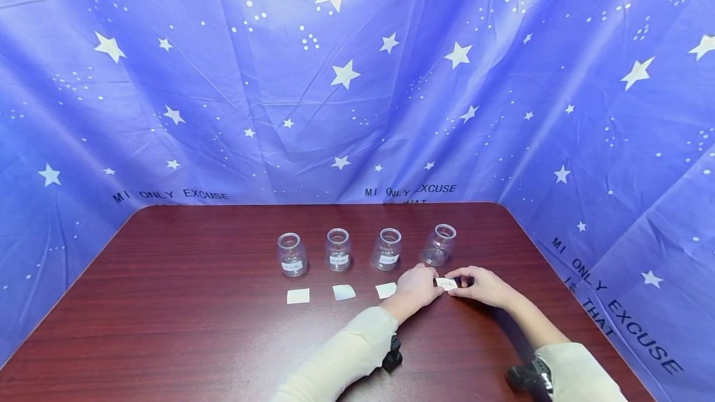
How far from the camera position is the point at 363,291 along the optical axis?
0.525m

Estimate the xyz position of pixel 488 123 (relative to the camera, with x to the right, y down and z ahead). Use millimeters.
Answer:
(301, -193, 581)

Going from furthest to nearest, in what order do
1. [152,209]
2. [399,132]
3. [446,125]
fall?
[152,209], [399,132], [446,125]

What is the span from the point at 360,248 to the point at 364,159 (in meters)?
0.234

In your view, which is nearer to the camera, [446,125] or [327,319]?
[327,319]

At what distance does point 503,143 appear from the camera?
62.6 cm

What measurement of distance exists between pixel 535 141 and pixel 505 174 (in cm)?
11.1

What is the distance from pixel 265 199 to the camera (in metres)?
0.688

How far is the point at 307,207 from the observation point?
2.419ft

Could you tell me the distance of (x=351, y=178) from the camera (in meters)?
0.654

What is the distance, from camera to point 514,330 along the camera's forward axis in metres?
0.465

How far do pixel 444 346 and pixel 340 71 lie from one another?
546 millimetres

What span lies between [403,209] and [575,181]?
378 millimetres

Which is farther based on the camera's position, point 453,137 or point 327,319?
point 453,137

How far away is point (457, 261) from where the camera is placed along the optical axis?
594mm

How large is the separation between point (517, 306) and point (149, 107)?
77.1 cm

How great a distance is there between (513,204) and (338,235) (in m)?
0.501

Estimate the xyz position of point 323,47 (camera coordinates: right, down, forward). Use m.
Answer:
(-0.047, -0.263, 0.401)

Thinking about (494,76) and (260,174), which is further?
(260,174)

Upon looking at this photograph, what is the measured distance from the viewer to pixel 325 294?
515 millimetres

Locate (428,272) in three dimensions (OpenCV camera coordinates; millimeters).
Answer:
(138, 148, 484)

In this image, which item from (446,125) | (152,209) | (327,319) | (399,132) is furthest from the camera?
(152,209)

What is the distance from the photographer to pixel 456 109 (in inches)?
20.81
